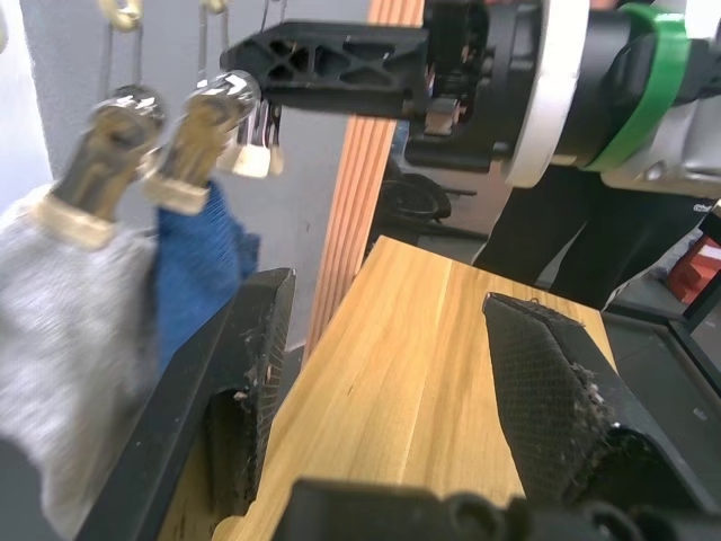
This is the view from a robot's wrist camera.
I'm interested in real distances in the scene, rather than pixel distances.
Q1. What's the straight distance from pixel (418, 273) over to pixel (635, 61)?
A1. Looks like 15.3 in.

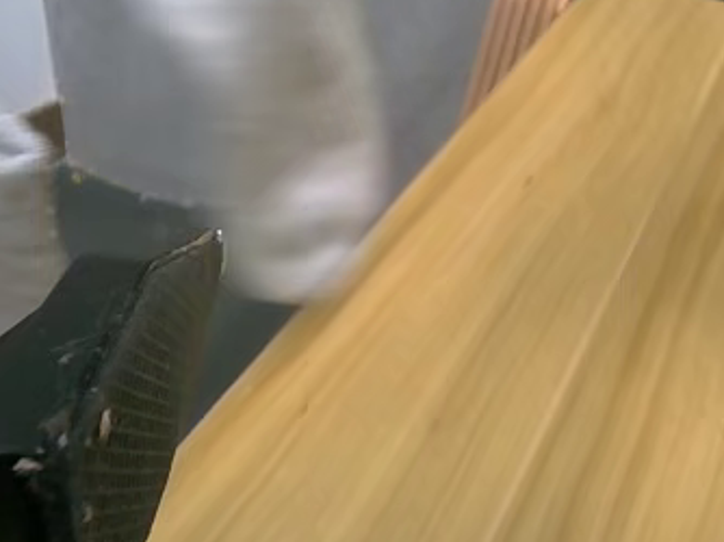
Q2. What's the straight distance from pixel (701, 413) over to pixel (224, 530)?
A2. Looks like 7.0 in.

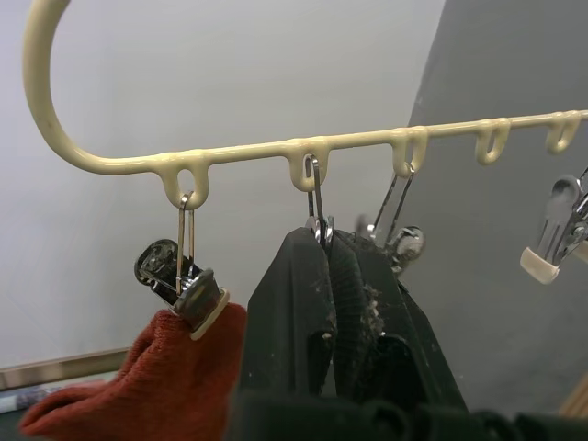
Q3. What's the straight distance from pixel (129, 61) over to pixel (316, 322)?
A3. Looks like 27.9 in.

